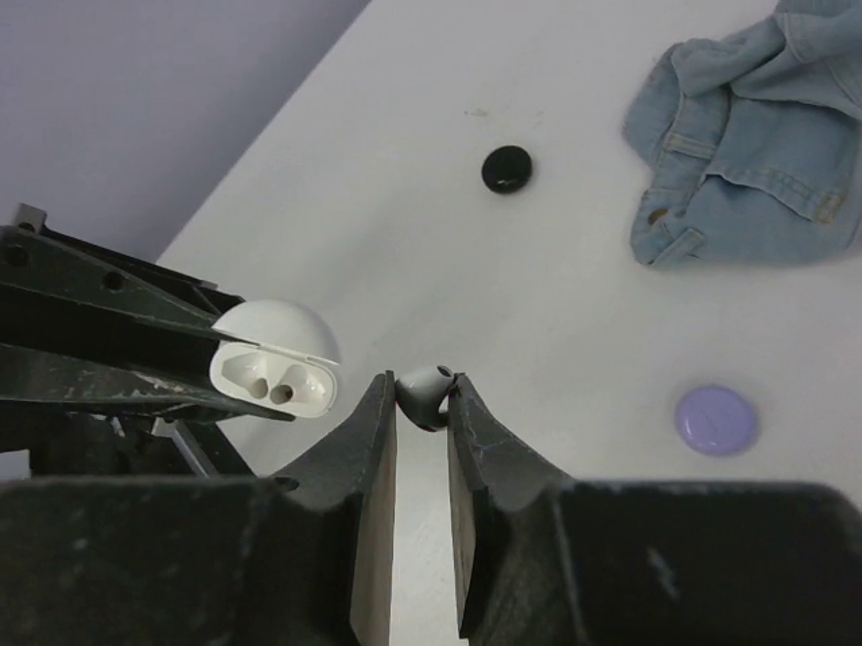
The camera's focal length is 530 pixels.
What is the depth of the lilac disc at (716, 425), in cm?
35.6
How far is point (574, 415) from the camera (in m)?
0.413
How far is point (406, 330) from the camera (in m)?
0.498
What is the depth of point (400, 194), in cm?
55.6
